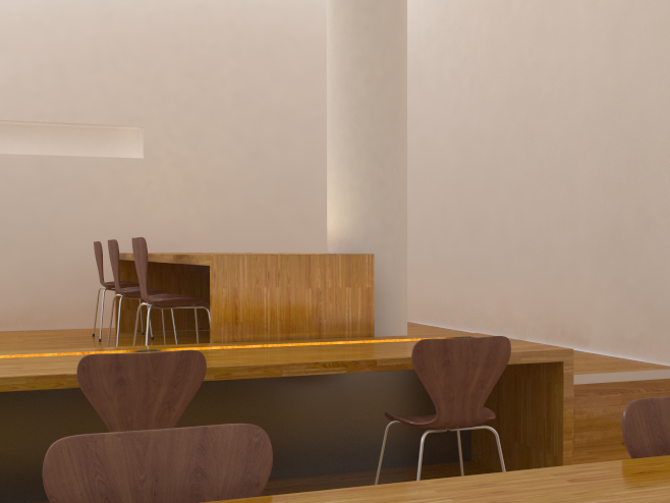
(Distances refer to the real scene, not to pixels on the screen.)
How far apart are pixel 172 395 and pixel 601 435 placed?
2646 mm

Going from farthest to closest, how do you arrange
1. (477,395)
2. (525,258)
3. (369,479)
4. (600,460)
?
1. (525,258)
2. (600,460)
3. (369,479)
4. (477,395)

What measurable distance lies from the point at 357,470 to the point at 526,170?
113 inches

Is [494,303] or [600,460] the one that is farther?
[494,303]

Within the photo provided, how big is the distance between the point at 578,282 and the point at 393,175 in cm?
165

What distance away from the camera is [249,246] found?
7.72 metres

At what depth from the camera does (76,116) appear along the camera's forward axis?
7.20 m

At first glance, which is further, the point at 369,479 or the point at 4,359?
the point at 369,479

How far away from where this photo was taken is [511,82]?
6335 mm

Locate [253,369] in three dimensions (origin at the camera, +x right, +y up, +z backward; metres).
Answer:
(-0.29, -0.41, -3.13)

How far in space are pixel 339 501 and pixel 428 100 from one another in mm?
6363

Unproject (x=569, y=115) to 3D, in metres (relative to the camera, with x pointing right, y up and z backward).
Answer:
(1.47, 0.85, -5.71)

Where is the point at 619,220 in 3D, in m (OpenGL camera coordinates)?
(1.65, 0.18, -5.26)

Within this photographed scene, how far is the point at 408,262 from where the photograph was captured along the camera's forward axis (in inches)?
310

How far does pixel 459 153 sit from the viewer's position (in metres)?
7.02

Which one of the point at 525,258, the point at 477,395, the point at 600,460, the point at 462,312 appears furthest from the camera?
the point at 462,312

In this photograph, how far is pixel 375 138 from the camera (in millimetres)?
4620

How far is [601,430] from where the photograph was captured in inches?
180

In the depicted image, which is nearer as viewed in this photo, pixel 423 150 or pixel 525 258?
pixel 525 258

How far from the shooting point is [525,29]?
6168 mm

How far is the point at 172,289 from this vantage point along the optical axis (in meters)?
6.96

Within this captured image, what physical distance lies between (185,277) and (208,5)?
2337 millimetres

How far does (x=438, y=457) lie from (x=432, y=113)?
3.87 meters
